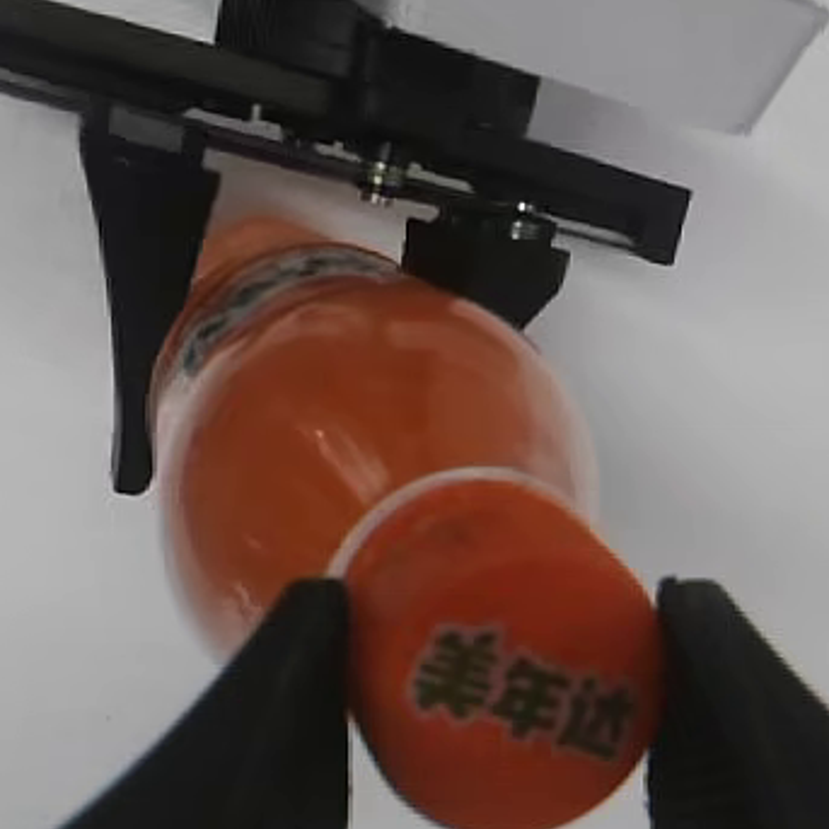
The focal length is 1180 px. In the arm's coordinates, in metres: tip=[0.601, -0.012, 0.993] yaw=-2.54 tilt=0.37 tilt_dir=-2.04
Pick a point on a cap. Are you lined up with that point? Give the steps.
Cap: pixel (501, 702)
Where the gripper would land: (506, 675)
Offset right in the image ≈ -0.005 m
Offset up in the image ≈ 0.005 m (measured parallel to the ground, though from here the point appears below the landing spot)
Image right, in the arm's axes = (cos(yaw), sin(yaw)) = (cos(-2.54), sin(-2.54)) = (-0.824, -0.566)
Image up, in the arm's axes = (-sin(yaw), cos(yaw)) = (0.566, -0.824)
Move = offset right * image right + offset up * image up = -0.005 * (-0.824, -0.566) + 0.005 * (0.566, -0.824) = (0.007, -0.001) m
Target = tip + move = (0.601, -0.012) + (0.007, -0.001) = (0.608, -0.013) m
Distance to move = sqrt(0.007^2 + (-0.001)^2) = 0.007 m
Lined up (within 0.02 m)? 0.007 < 0.02, so yes
